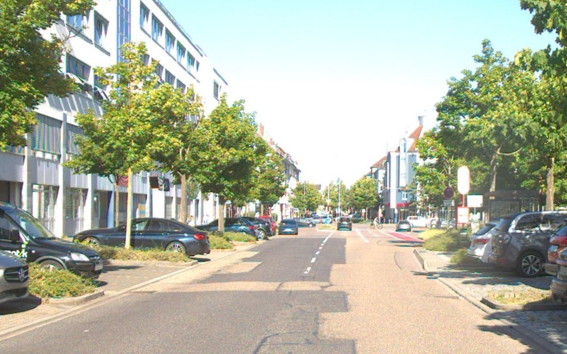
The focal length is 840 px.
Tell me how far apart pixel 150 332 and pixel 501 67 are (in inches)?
1113

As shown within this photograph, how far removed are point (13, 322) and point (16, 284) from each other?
0.98m

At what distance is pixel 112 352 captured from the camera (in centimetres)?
949

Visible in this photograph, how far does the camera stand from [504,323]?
12336 millimetres

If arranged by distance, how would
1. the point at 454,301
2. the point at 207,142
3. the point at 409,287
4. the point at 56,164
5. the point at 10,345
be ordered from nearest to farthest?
the point at 10,345 → the point at 454,301 → the point at 409,287 → the point at 207,142 → the point at 56,164

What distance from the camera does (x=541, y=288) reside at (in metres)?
17.1

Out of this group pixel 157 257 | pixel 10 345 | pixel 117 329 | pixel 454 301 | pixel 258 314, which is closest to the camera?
pixel 10 345

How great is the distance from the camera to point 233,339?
10.3 m

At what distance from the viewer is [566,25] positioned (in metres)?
14.6

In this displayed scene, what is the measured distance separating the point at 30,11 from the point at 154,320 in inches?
243

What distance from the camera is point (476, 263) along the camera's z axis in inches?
1011

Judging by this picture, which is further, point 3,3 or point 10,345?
point 3,3

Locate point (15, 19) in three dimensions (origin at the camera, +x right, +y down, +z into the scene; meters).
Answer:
(-4.83, -2.71, 15.92)

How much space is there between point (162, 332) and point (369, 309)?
409cm

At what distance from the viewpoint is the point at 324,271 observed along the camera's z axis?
23.2 m

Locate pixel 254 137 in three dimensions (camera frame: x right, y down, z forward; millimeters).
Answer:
(-1660, -2152, 48765)

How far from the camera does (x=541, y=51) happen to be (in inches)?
600

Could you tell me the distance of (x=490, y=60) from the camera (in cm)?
3819

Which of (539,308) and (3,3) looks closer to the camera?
(539,308)

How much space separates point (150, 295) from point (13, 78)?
5.23 m

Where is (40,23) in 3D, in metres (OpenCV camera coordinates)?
(-4.27, -2.57, 15.50)

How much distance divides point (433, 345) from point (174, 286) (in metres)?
9.75

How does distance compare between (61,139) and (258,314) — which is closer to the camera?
(258,314)
